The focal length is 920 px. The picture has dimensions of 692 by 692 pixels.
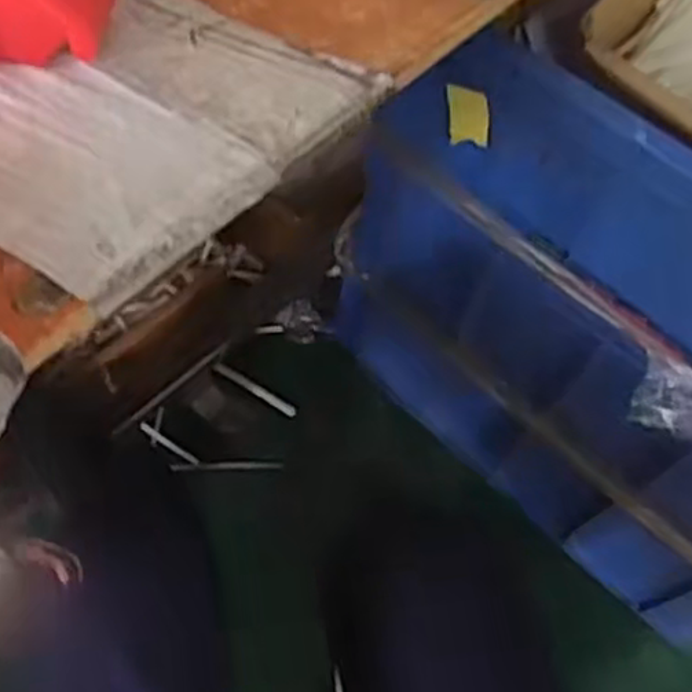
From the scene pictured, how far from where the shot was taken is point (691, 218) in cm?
67.7

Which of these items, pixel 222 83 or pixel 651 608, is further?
pixel 651 608

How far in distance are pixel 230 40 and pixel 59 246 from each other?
16.0 cm

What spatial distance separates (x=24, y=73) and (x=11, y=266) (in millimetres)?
120

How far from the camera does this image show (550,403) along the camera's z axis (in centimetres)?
98.0

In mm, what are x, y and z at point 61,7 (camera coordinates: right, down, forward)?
(-143, -170, 437)

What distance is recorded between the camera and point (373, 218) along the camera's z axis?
94.3 cm

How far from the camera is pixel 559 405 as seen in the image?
0.967 metres

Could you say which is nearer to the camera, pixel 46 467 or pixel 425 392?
pixel 46 467

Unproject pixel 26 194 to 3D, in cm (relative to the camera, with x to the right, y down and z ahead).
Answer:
(-16.5, -7.8, 45.7)

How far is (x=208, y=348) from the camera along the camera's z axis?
1141 mm

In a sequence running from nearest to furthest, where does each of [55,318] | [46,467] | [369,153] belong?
1. [55,318]
2. [369,153]
3. [46,467]

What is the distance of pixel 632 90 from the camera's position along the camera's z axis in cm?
64.6

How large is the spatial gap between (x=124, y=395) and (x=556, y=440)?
1.609 feet

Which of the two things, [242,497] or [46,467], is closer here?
[46,467]

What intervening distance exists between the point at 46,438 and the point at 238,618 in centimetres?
33.3

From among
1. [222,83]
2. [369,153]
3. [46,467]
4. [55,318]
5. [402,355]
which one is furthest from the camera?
[402,355]

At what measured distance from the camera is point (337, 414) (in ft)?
3.947

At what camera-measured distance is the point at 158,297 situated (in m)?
1.113

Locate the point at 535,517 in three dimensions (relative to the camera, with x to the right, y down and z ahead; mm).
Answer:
(231, 210, 1224)

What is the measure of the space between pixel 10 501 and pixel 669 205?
72.9 centimetres

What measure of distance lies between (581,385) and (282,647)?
48.8cm

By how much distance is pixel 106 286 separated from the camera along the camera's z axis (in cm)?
44.4
